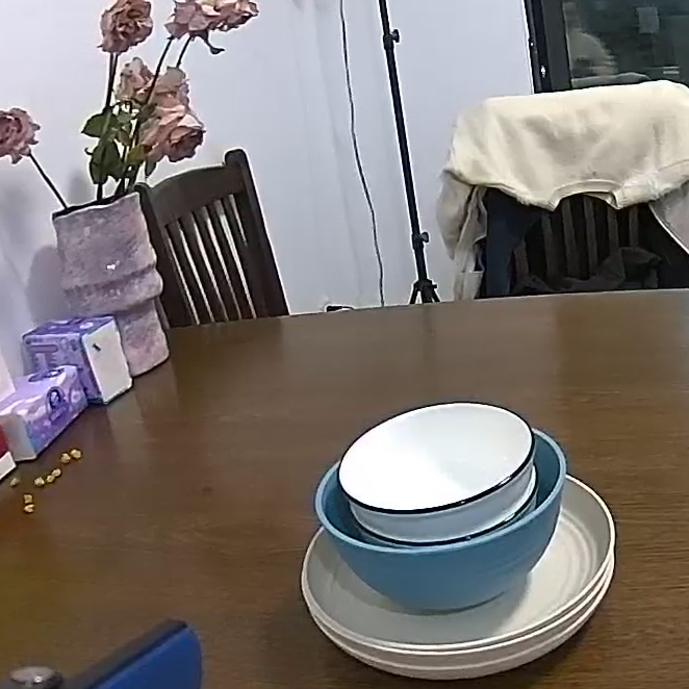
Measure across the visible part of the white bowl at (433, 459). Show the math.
Physical size ~ 11.8 cm
Edge pixels: (338, 476), (533, 440)
Size in the image = sqrt((533 - 338)**2 + (476 - 440)**2) = 198 px
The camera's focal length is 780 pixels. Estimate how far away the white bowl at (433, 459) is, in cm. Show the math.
Depth = focal length * physical size / size in the image = 780 * 11.8 / 198 = 46.5 cm
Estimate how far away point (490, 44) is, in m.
2.030
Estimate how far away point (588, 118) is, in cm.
161.0
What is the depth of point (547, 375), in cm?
82.7
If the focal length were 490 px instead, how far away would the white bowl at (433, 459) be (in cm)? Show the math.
Depth = focal length * physical size / size in the image = 490 * 11.8 / 198 = 29.2 cm
